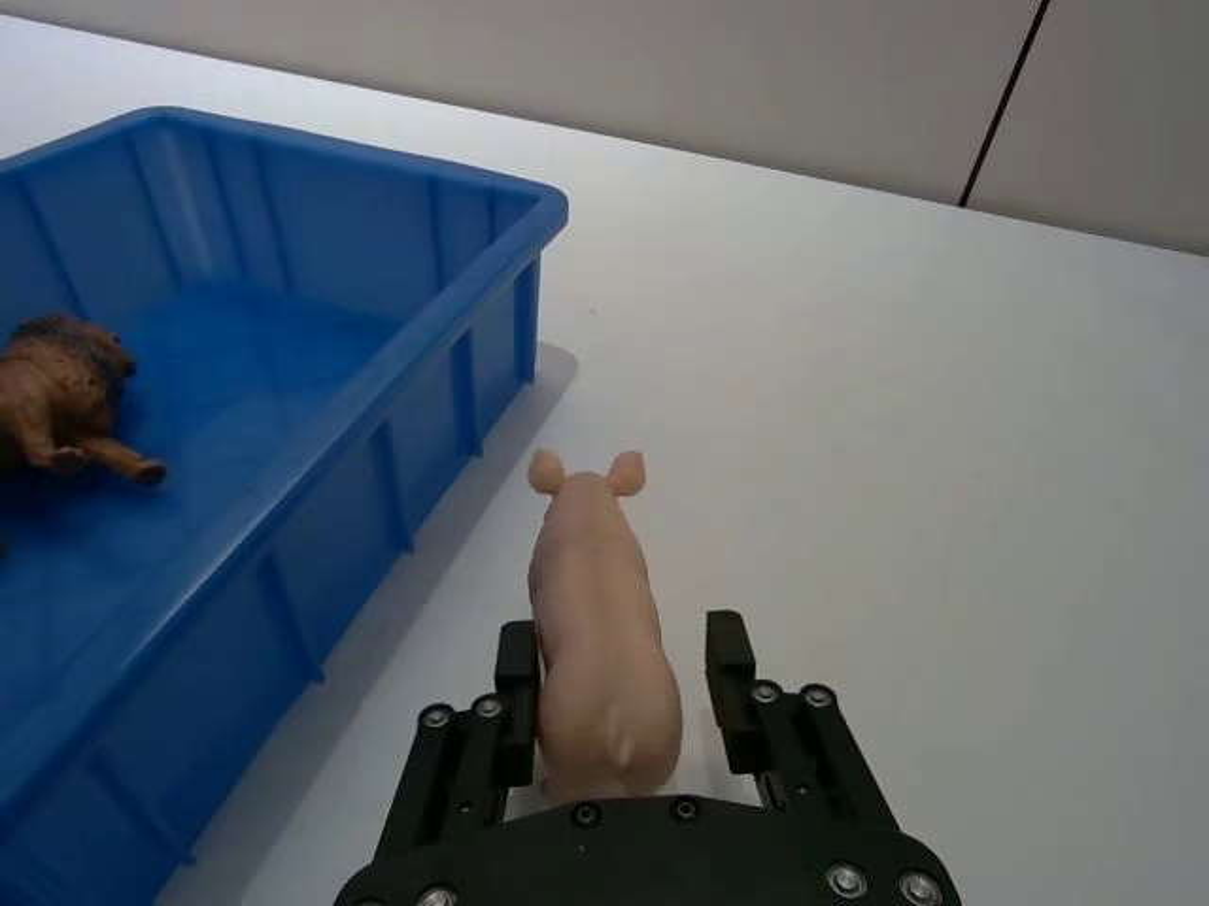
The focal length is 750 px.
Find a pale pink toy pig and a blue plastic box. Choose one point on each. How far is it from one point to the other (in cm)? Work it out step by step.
Pale pink toy pig: at (611, 697), depth ≈ 15.1 cm
Blue plastic box: at (322, 301), depth ≈ 32.4 cm
Gap in the image plane ≈ 17.0 cm
Depth gap = 32.4 − 15.1 = 17.3 cm
Total distance = √(gap in the image plane² + depth gap²) = √(17.0² + 17.3²) = 24.3 cm
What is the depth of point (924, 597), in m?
0.237
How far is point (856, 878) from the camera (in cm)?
9.9
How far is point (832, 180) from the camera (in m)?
0.486
